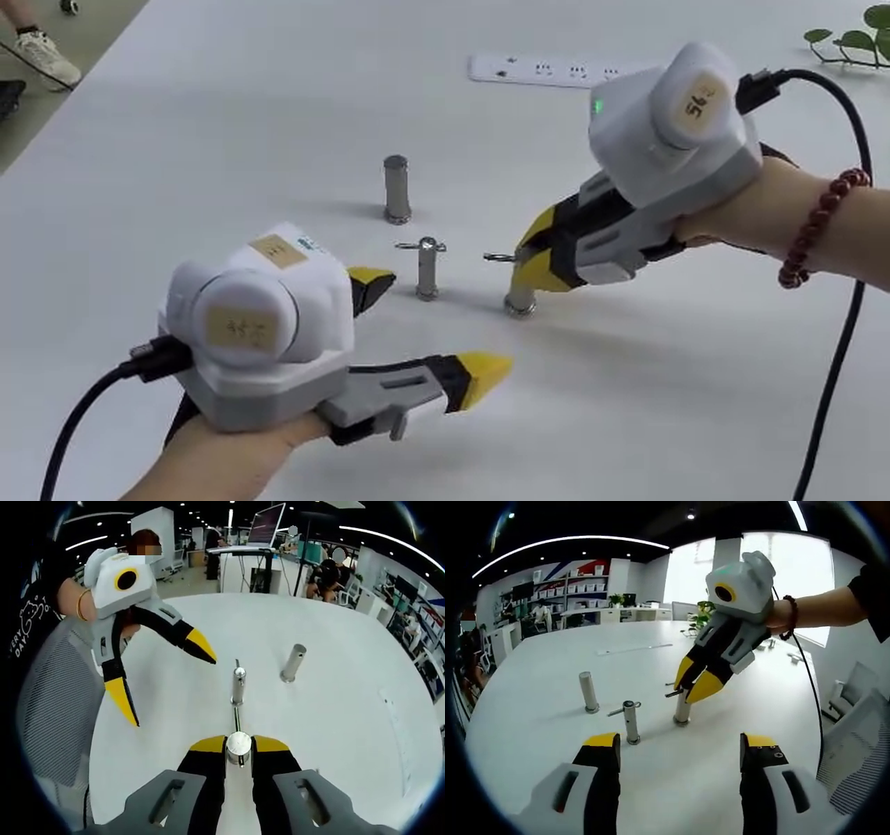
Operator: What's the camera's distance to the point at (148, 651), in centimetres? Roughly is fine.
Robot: 27 cm
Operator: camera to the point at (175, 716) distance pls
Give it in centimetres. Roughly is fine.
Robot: 18 cm
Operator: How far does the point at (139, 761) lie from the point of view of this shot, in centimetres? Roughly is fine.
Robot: 14 cm
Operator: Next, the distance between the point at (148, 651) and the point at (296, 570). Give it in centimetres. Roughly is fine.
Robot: 201 cm
